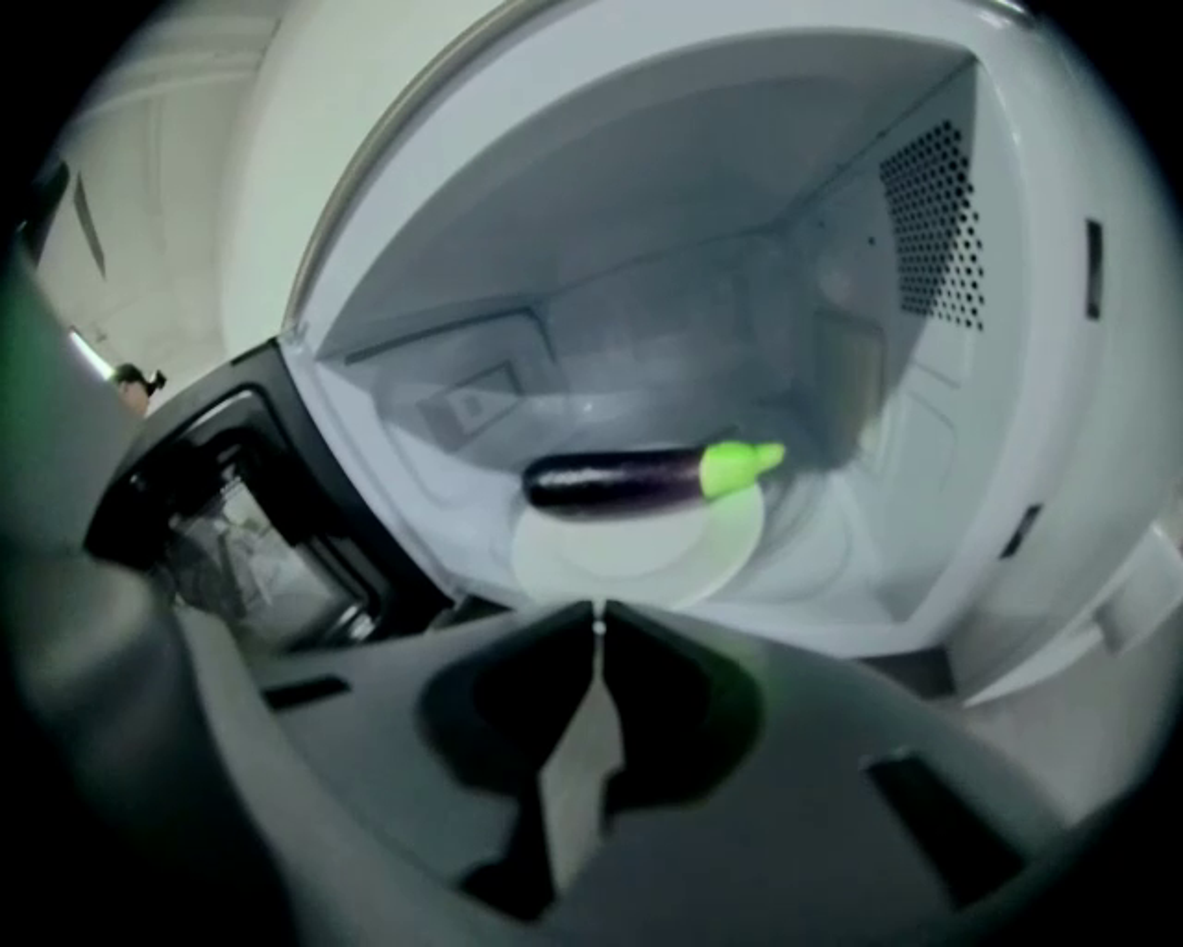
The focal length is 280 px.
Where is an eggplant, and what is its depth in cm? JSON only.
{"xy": [621, 481], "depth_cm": 15.0}
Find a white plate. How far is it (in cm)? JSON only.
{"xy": [671, 557], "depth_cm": 14.2}
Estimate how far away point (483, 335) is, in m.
0.243
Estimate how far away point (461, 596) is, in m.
0.212
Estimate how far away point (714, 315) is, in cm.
24.9
